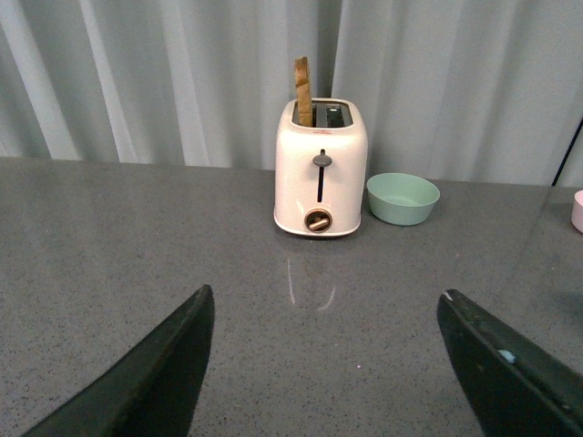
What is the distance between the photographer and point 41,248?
1.747 ft

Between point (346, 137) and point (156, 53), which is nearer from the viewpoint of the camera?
point (346, 137)

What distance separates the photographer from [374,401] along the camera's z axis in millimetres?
334

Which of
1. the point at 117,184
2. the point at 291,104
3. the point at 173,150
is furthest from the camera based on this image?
the point at 173,150

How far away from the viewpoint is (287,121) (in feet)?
1.724

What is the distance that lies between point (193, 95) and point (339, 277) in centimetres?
44.8

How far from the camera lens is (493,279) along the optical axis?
48.5 cm

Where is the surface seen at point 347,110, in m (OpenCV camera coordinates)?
(0.092, -0.184, 0.592)

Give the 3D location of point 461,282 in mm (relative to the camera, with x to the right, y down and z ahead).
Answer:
(226, 78, 480)

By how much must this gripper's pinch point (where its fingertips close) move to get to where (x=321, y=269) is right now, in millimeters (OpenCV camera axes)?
(32, 42, 395)

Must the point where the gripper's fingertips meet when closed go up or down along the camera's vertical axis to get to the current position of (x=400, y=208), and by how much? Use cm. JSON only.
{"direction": "up", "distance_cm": 4.4}

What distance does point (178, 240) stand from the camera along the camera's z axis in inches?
21.73

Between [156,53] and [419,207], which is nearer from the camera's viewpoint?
[419,207]

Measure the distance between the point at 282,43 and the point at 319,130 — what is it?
0.226 meters

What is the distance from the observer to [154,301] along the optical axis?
44.0 cm

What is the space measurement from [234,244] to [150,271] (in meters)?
0.124

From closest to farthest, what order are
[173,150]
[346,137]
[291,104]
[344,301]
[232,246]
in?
[344,301] < [346,137] < [232,246] < [291,104] < [173,150]

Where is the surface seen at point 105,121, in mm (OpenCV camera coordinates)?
(-392, -215, 761)

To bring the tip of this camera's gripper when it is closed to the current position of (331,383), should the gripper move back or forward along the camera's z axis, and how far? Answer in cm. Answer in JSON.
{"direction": "forward", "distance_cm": 24.7}

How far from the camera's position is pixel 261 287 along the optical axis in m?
0.465

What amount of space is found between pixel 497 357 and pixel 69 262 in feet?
1.821

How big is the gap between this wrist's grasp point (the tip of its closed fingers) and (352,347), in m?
0.310

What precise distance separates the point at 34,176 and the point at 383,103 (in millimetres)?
723

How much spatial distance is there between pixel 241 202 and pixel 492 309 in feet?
1.389

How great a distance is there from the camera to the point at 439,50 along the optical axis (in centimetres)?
61.6

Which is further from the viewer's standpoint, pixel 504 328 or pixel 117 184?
pixel 117 184

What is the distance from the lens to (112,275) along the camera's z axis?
481mm
